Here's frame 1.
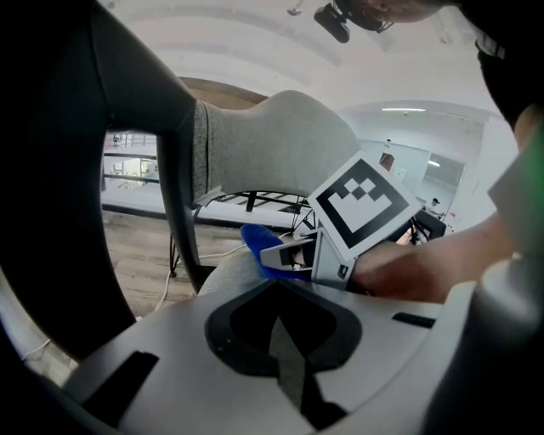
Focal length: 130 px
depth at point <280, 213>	132.4 cm
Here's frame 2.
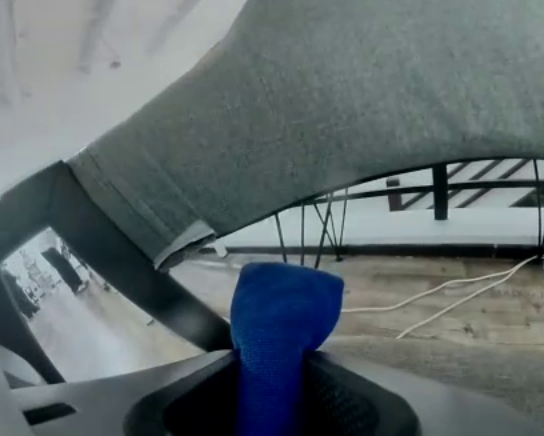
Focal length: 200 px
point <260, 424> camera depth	6.4 cm
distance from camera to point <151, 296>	13.7 cm
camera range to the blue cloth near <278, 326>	9.5 cm
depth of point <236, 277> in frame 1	16.7 cm
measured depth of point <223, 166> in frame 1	15.3 cm
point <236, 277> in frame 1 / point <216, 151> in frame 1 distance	16.4 cm
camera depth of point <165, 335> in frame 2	86.2 cm
